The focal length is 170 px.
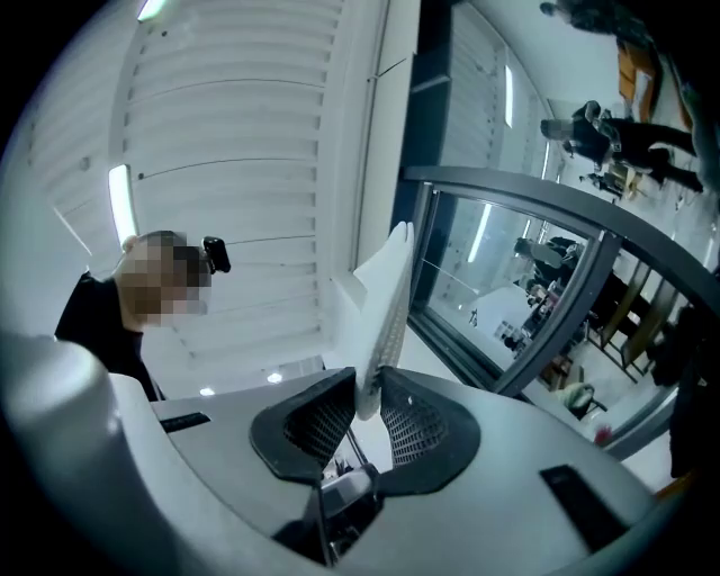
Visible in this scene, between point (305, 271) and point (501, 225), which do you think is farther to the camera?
point (305, 271)

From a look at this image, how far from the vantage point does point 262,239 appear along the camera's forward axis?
1457mm

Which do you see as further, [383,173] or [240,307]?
[240,307]

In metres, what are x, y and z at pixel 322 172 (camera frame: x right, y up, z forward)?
(-0.396, 1.020, 1.331)

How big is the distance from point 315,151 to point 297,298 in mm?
1588

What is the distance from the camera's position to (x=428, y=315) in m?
1.114

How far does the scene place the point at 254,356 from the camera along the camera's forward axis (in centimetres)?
188.7

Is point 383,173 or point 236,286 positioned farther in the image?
point 236,286

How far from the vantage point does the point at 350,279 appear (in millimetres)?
1574

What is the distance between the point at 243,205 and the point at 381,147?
1247 mm

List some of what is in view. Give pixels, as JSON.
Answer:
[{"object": "thin sole", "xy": [383, 327]}]

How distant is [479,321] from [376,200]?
3.421 feet

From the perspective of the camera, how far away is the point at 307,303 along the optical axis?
2.060 metres

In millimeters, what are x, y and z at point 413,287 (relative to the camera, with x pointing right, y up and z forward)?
(298, -7, 1053)

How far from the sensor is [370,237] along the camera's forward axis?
132.0cm

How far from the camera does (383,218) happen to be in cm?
112.6

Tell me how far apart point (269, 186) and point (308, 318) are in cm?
162.6

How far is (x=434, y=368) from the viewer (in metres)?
0.826
